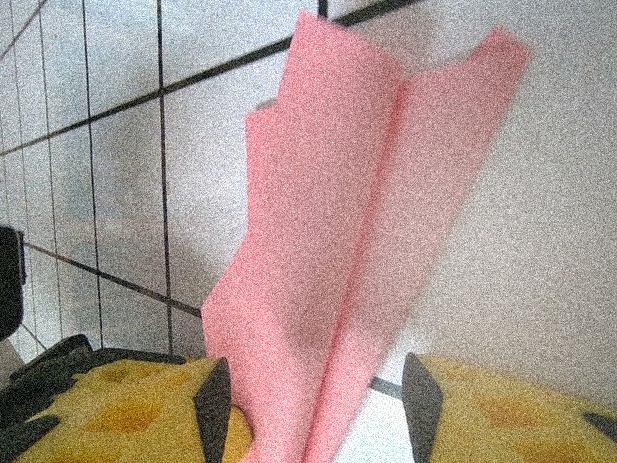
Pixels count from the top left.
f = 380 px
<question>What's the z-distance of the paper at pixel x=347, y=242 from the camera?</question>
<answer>Approximately 103 mm.</answer>
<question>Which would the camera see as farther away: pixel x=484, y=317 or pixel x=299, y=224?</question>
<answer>Pixel x=299, y=224.</answer>
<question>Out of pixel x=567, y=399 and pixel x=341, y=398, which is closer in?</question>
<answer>Pixel x=567, y=399.</answer>
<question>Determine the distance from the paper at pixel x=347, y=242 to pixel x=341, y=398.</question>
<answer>Approximately 48 mm.</answer>
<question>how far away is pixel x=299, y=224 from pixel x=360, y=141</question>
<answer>Approximately 30 mm.</answer>
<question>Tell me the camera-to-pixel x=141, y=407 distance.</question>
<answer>Approximately 71 mm.</answer>
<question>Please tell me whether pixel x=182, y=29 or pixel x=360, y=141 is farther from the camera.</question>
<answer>Pixel x=182, y=29.</answer>
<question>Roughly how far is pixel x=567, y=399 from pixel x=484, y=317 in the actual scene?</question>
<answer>Approximately 22 mm.</answer>
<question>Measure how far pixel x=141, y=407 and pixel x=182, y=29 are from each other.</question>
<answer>Approximately 151 mm.</answer>
